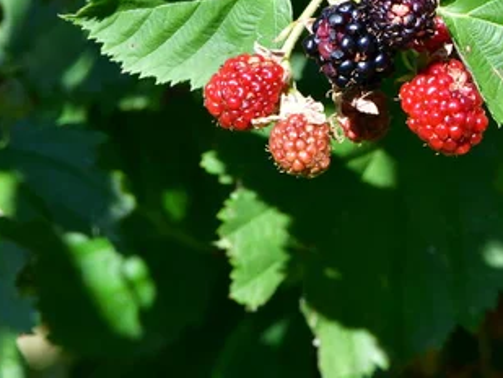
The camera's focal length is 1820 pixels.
In this image, is the unripe red blackberry near (445, 108) narrower than 30 mm? Write 1 for yes and 0 for no. -> 1
Any idea how far the dark purple blackberry near (347, 48) is from the unripe red blackberry near (445, 108)? -> The real-world distance between the dark purple blackberry near (347, 48) and the unripe red blackberry near (445, 108) is approximately 23 mm.
Give the depth of the green leaf near (389, 248) relative to the camera. -> The distance between the lens and the green leaf near (389, 248) is 472 mm.
